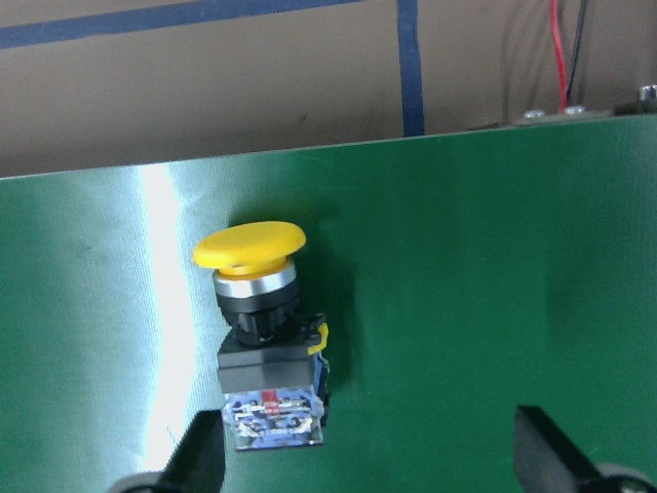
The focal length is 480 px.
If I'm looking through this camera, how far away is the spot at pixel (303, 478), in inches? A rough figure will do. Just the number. 8
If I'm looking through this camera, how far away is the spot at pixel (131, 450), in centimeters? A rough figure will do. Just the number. 21
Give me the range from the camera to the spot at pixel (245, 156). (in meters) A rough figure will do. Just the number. 0.18
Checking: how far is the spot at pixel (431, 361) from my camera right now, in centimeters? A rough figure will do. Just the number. 19
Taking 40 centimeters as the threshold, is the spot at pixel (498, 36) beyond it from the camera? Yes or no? no
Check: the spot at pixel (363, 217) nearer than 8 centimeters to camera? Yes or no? no
